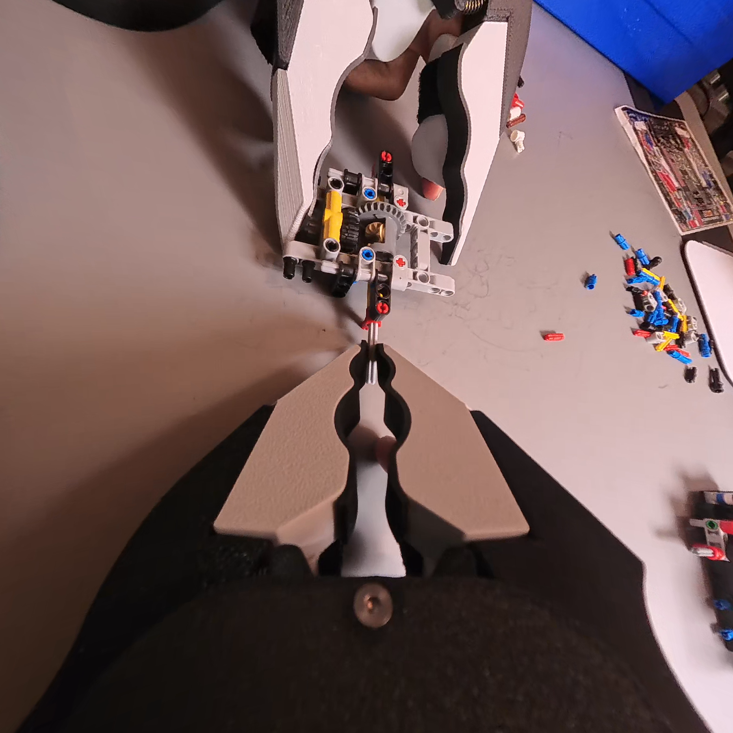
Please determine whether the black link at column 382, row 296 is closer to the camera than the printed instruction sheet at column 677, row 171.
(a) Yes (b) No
(a) Yes

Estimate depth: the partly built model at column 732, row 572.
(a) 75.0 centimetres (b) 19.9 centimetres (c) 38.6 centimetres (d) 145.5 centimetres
(b) 19.9 centimetres

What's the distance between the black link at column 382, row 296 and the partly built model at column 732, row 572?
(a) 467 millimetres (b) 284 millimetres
(b) 284 millimetres

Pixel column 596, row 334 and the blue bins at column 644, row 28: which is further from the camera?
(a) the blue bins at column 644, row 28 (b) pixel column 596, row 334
(a) the blue bins at column 644, row 28

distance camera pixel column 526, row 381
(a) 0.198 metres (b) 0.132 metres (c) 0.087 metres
(a) 0.198 metres

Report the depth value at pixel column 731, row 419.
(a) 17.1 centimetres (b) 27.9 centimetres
(b) 27.9 centimetres

